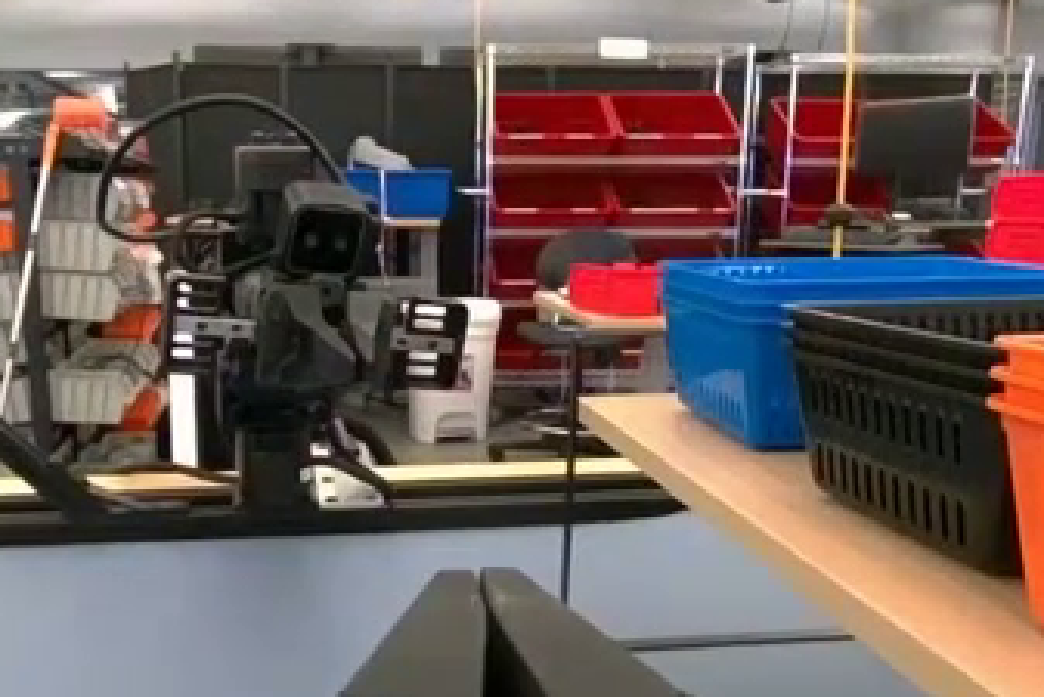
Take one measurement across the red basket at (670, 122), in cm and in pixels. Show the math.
Actual size ≈ 47.0 cm
Edges: (618, 123), (735, 123)
Size in pixels = 735 - 618 = 117 px
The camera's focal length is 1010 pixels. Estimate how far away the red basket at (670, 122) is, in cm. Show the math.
Depth = focal length × actual size / size in pixels = 1010 × 47.0 / 117 = 405.7 cm
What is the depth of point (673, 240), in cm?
404.1
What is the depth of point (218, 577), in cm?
68.8
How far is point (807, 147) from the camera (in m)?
4.024
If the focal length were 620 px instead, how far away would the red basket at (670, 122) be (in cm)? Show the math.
Depth = focal length × actual size / size in pixels = 620 × 47.0 / 117 = 249.1 cm
